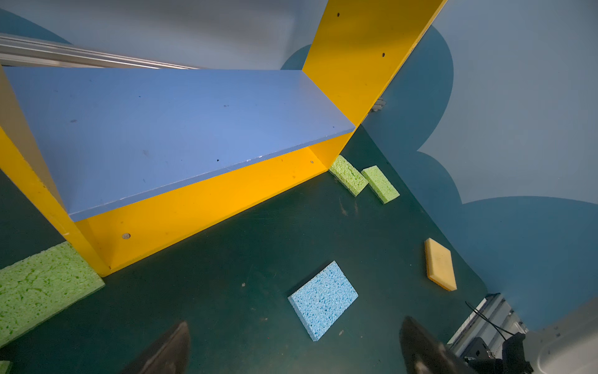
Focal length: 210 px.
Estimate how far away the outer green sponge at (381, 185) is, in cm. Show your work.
Physical size ~ 11.1 cm
Edge pixels: (368, 167), (392, 199)
Size in the image = sqrt((392 - 368)**2 + (199 - 167)**2) = 40 px
Depth = focal length * physical size / size in the image = 210 * 11.1 / 40 = 58.3 cm
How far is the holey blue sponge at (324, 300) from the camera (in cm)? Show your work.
Physical size ~ 11.7 cm
Edge pixels: (300, 320), (349, 281)
Size in the image = sqrt((349 - 300)**2 + (320 - 281)**2) = 63 px
Depth = focal length * physical size / size in the image = 210 * 11.7 / 63 = 39.0 cm
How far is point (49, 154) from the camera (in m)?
0.197
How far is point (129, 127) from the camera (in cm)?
24.5
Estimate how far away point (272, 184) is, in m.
0.464
